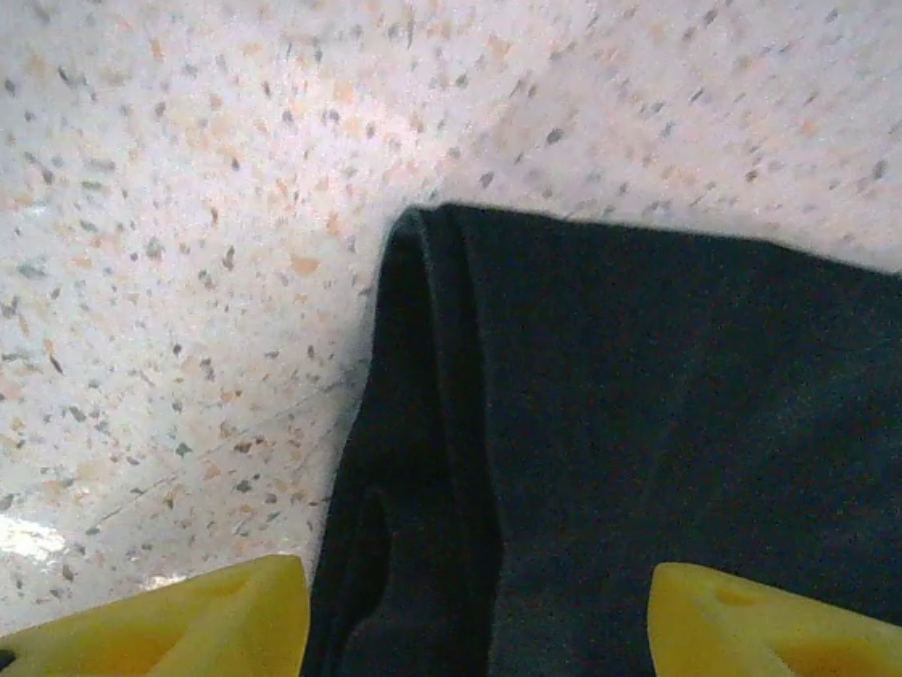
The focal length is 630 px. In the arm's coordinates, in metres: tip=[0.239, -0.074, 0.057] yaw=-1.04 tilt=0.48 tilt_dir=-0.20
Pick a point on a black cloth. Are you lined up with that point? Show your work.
Black cloth: pixel (835, 413)
Spot straight below the gripper: (409, 498)
Offset right in the picture ≈ 0.116 m
Offset up in the picture ≈ 0.012 m
Picture right, in the arm's axes = (cos(yaw), sin(yaw)) = (cos(-1.04), sin(-1.04)) = (0.506, -0.862)
Picture up, in the arm's axes = (-sin(yaw), cos(yaw)) = (0.862, 0.506)
Move = offset right × picture right + offset up × picture up = 0.116 × (0.506, -0.862) + 0.012 × (0.862, 0.506) = (0.069, -0.094) m
New position = tip + move = (0.239, -0.074) + (0.069, -0.094) = (0.308, -0.168) m
Distance to move = √(0.069² + (-0.094)²) = 0.117 m
Lined up (within 0.02 m)? 0.117 ≥ 0.02, so no
